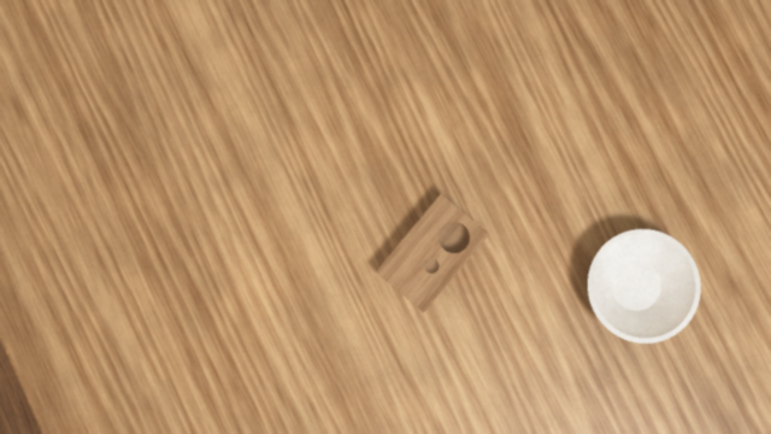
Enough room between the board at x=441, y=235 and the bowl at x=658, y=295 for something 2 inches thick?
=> Yes
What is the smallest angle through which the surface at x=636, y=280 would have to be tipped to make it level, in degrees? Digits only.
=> 0
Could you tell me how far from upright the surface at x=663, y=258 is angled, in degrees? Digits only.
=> 52
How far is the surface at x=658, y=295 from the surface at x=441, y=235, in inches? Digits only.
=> 7
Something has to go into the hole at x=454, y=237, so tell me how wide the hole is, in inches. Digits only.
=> 1
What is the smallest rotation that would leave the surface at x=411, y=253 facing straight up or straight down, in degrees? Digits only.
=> 0
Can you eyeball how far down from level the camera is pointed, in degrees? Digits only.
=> 86
